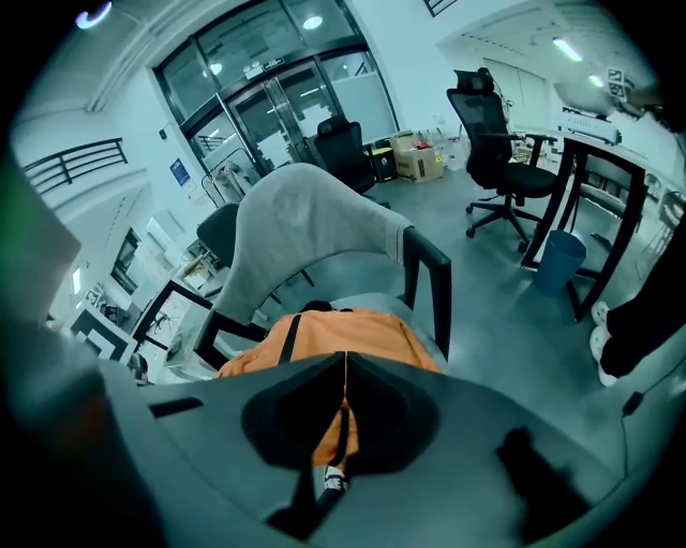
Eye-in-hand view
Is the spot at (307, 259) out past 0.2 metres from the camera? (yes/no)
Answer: yes
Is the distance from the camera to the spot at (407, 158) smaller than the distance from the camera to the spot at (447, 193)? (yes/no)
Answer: no
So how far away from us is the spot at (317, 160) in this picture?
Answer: about 2.47 metres
